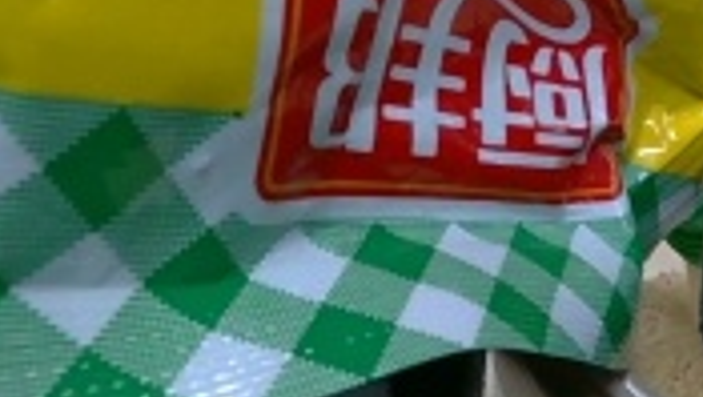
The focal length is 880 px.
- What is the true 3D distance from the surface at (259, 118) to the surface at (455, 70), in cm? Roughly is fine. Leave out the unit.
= 2
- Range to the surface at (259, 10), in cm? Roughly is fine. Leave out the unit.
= 8
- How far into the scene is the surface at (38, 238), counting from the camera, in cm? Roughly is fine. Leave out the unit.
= 8
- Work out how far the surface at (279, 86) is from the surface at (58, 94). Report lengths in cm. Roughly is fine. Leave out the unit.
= 2
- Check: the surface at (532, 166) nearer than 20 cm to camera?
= Yep
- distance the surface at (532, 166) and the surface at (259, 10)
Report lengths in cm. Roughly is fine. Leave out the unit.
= 3
